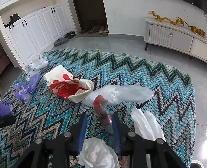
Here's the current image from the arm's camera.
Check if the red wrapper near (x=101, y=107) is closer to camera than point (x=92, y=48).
Yes.
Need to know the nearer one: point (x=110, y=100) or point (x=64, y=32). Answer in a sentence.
I'd say point (x=110, y=100).
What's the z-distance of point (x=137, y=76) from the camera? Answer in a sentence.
Its depth is about 7.8 inches.
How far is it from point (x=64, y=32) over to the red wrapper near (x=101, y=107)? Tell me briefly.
About 93.3 inches apart.
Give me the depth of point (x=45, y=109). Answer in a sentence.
The depth is 7.1 inches.
